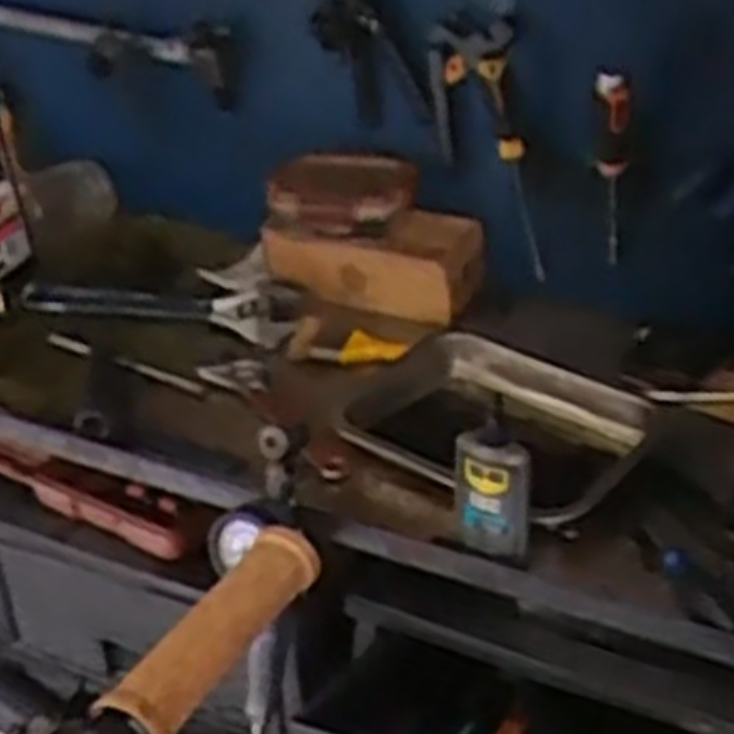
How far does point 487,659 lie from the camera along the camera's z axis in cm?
100.8

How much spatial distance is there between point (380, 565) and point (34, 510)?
0.370 metres

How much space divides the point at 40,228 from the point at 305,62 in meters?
0.390

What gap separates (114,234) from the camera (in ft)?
4.483

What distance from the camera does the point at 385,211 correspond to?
1.224 m

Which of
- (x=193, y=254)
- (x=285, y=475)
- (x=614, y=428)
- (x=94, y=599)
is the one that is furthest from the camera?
(x=193, y=254)

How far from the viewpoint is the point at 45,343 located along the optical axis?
1.240m

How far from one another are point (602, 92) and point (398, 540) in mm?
435

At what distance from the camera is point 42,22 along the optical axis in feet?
4.672

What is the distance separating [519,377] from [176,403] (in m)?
0.320

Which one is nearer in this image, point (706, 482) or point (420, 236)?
point (706, 482)

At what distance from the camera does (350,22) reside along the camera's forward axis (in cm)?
118.7

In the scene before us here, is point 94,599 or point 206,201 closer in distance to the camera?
point 94,599

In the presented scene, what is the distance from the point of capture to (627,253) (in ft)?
3.882

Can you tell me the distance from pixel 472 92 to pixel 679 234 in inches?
9.32

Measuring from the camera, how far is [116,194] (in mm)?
1490

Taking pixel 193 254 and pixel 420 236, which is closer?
pixel 420 236

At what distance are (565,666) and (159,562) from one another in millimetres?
371

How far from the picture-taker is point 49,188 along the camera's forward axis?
1470 millimetres

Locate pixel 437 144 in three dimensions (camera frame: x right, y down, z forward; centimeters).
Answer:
(7.0, -21.8, 123.2)

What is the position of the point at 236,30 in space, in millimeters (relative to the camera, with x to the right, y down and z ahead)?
(-127, -333, 1273)

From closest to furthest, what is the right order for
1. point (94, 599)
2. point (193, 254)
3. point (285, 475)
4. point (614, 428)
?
1. point (285, 475)
2. point (614, 428)
3. point (94, 599)
4. point (193, 254)

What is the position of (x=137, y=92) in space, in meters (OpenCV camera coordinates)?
(-0.243, -0.295, 1.397)
